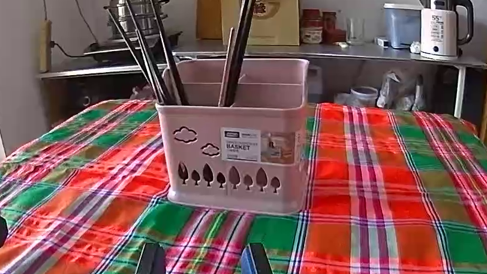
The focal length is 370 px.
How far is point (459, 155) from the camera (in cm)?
43.8
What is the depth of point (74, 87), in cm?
166.7
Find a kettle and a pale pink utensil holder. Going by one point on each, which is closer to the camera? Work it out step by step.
Kettle: pixel (441, 42), depth ≈ 102.7 cm
Pale pink utensil holder: pixel (237, 156), depth ≈ 35.8 cm
Depths: 35.8 < 102.7
Closer: pale pink utensil holder
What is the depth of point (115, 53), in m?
1.423
